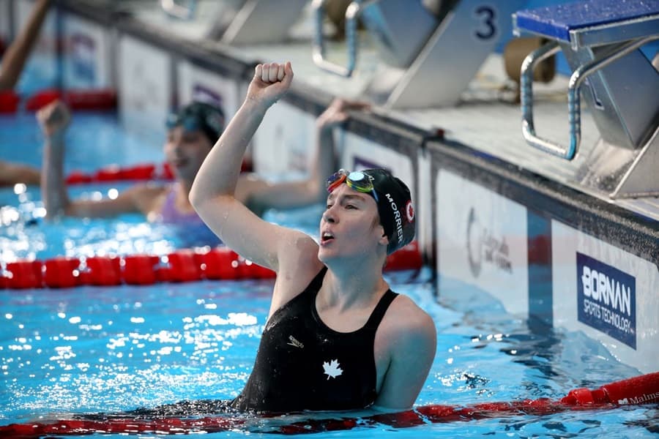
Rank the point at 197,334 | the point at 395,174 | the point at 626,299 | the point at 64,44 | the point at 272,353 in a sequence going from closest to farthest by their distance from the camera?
the point at 272,353 → the point at 626,299 → the point at 197,334 → the point at 395,174 → the point at 64,44

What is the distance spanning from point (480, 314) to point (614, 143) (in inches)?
48.3

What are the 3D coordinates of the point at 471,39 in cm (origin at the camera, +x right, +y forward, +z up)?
(71, 1209, 90)

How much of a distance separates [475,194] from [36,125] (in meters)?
10.4

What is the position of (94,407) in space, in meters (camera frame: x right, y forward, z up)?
(-0.74, 7.60, -0.60)

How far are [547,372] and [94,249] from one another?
4198 millimetres

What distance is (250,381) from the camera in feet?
22.0

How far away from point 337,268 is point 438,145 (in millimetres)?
4400

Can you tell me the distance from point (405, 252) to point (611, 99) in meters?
2.81

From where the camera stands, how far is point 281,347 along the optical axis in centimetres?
647

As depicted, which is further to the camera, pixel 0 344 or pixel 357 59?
pixel 357 59

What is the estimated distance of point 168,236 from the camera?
1212cm

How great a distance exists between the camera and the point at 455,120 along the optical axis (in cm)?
1166

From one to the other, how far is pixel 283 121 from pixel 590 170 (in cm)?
618

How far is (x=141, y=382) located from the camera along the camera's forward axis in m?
8.21

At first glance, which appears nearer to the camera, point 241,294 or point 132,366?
point 132,366

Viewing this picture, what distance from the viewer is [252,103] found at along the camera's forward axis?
655cm

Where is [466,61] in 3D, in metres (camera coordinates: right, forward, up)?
(0.69, 12.17, 0.80)

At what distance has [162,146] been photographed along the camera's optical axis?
1842cm

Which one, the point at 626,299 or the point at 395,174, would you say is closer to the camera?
the point at 626,299

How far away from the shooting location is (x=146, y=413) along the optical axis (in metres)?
6.96

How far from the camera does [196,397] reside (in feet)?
26.0

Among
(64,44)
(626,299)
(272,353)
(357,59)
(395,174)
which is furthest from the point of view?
(64,44)
